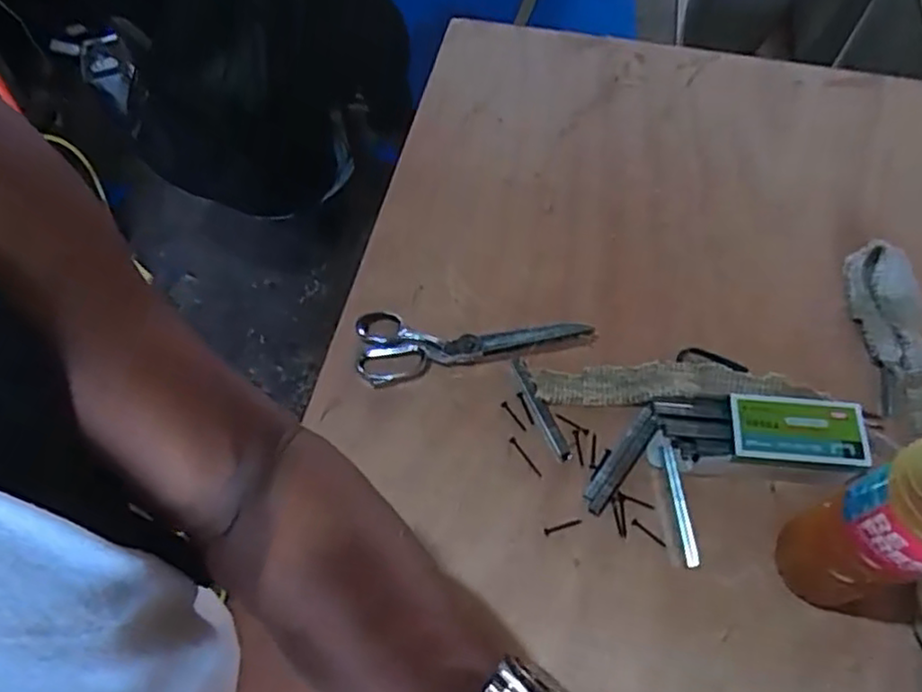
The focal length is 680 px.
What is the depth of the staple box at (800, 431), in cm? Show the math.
Edges: (732, 427), (868, 436)
Physical size across the view ≈ 12.3 cm
Apparent size = √((868 − 732)² + (436 − 427)²) = 136 px
Distance from the camera = focal length × physical size / apparent size = 680 × 12.3 / 136 = 61.5 cm
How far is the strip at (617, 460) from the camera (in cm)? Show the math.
Edges: (654, 413), (587, 508)
Physical size across the view ≈ 11.2 cm
Apparent size = √((654 − 587)² + (508 − 413)²) = 116 px
Distance from the camera = focal length × physical size / apparent size = 680 × 11.2 / 116 = 65.7 cm
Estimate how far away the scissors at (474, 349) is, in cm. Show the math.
Edges: (355, 332), (595, 332)
Physical size across the view ≈ 25.2 cm
Apparent size = 595 − 355 = 240 px
Distance from the camera = focal length × physical size / apparent size = 680 × 25.2 / 240 = 71.4 cm
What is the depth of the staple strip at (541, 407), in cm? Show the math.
Edges: (513, 360), (567, 460)
Physical size across the view ≈ 11.4 cm
Apparent size = √((567 − 513)² + (460 − 360)²) = 114 px
Distance from the camera = focal length × physical size / apparent size = 680 × 11.4 / 114 = 68.0 cm
